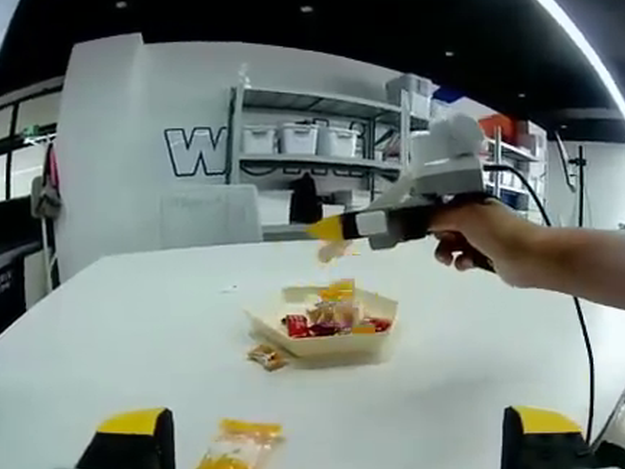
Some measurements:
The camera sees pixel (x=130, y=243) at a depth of 93 in.
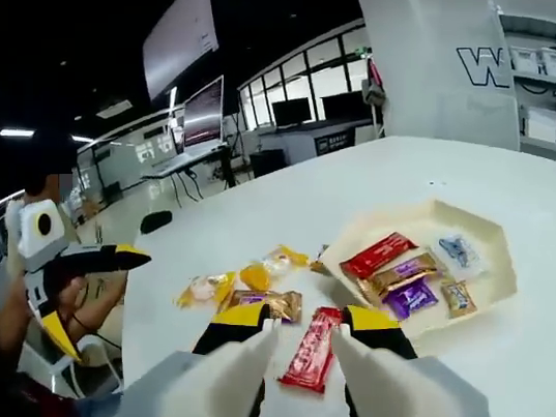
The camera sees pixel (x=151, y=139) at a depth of 189 in.
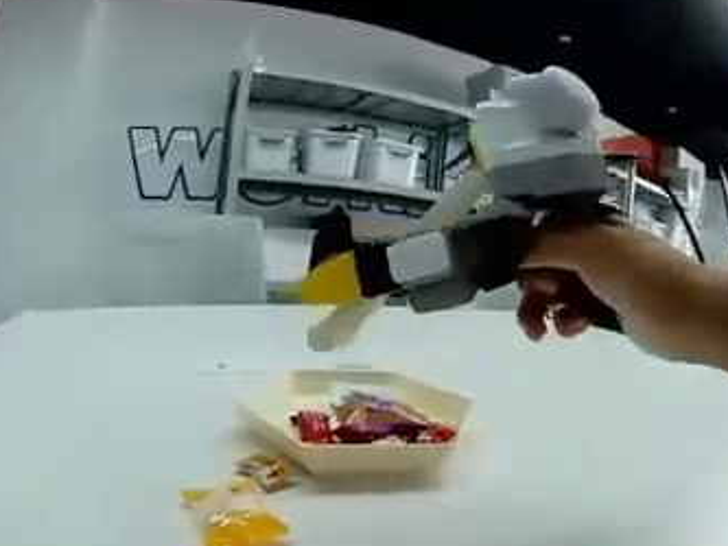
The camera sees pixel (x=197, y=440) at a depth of 14 in.
